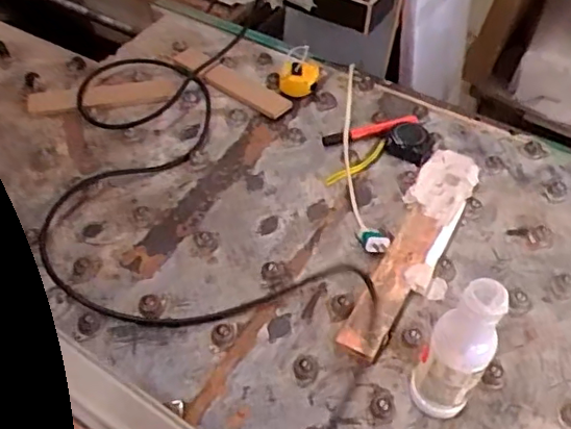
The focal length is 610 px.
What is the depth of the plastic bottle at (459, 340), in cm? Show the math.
Edge pixels: (495, 279), (427, 415)
Actual span ≈ 15.0 cm
Span in the image = √((495 - 427)² + (415 - 279)²) = 152 px
Distance = focal length · actual span / span in the image = 610 · 15.0 / 152 = 60.2 cm
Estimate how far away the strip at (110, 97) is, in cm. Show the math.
Edge pixels: (26, 104), (176, 89)
Actual span ≈ 24.4 cm
Span in the image = √((176 - 26)² + (104 - 89)²) = 151 px
Distance = focal length · actual span / span in the image = 610 · 24.4 / 151 = 98.6 cm
